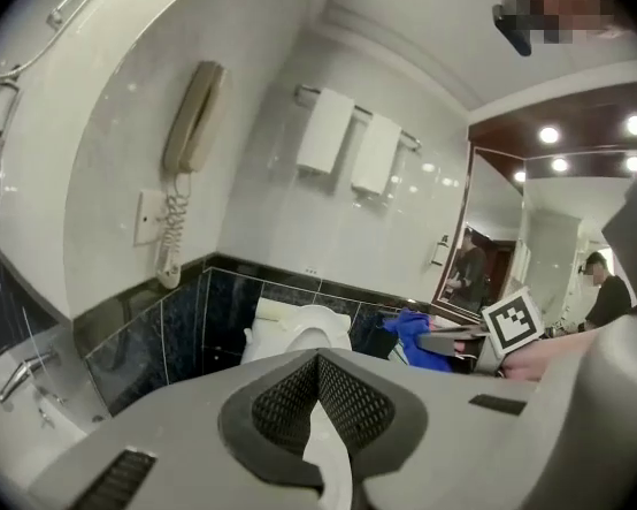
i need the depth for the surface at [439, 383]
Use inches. 2in.
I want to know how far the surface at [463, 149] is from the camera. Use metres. 0.80m.
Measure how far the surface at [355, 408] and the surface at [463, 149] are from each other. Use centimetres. 136cm.
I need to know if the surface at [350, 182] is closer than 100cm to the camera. Yes.
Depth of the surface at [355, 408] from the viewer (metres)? 0.07m.
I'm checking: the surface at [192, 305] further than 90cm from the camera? No.
